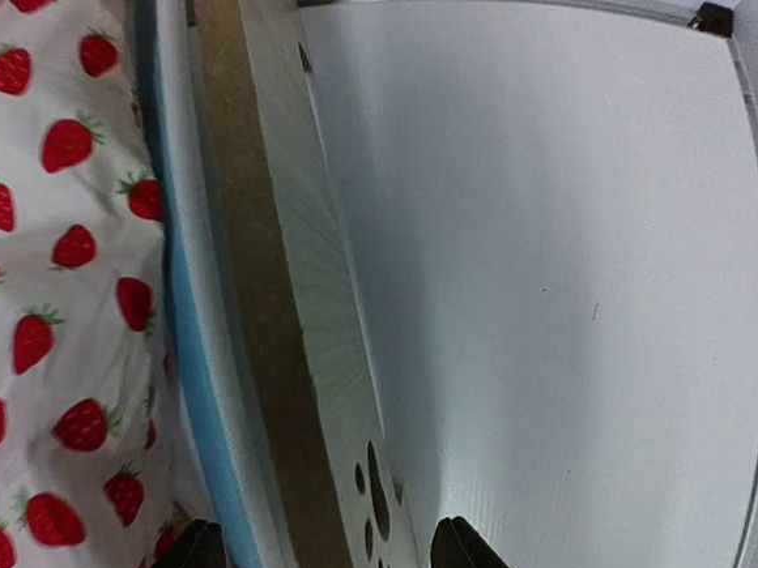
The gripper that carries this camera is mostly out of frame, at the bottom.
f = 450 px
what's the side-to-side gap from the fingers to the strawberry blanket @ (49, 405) 81 millimeters left
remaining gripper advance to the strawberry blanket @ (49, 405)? ~28 millimeters
